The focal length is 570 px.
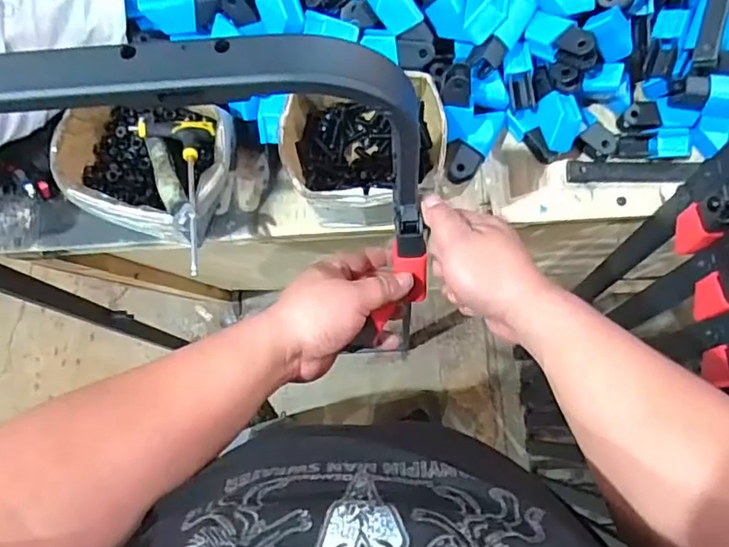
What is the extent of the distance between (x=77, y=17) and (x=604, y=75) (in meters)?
0.516

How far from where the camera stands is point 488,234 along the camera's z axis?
0.421 meters

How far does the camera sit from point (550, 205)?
23.73 inches

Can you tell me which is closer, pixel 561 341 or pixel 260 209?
pixel 561 341

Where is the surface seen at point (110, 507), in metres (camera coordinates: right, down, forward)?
(-0.131, 0.121, 0.294)

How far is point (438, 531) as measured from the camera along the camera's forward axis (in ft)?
0.804

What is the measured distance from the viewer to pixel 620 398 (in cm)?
33.6

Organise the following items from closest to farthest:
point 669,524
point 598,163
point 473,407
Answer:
point 669,524
point 598,163
point 473,407

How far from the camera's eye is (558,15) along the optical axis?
1.814 ft

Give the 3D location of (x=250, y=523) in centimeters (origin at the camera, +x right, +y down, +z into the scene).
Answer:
(-5.1, 11.3, 25.6)

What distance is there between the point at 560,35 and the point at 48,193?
55.7 cm

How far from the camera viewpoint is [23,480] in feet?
0.936

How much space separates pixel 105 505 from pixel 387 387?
105.3cm

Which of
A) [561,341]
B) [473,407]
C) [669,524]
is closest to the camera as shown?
[669,524]

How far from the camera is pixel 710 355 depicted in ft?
1.597

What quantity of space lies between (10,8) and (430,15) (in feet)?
1.232

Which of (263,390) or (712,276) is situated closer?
(263,390)

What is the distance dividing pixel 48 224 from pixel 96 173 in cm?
9.2

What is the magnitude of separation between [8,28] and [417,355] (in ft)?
3.348

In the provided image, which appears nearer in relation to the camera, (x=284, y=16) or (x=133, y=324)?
(x=284, y=16)

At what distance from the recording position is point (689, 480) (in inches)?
11.73

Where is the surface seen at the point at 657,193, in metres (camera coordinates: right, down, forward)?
(0.312, -0.085, 0.597)

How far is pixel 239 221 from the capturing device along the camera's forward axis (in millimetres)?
624
